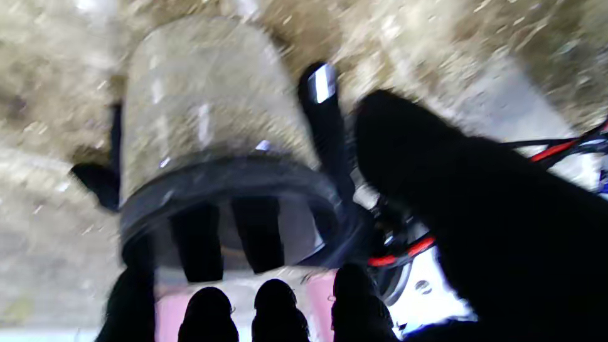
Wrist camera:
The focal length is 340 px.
Tell me the distance from the viewpoint to the spot at (41, 228). [mm] 254 mm
Looking at this photo, what's the depth of the spot at (256, 59)? [mm] 141 mm
Which one is closer up, the spot at (41, 48) or the spot at (447, 95)? the spot at (41, 48)
Which of these is closer to the viewer: the spot at (473, 80) or the spot at (594, 80)? the spot at (473, 80)
From where this photo was taken, how far away is the spot at (590, 49)? [mm] 234 mm
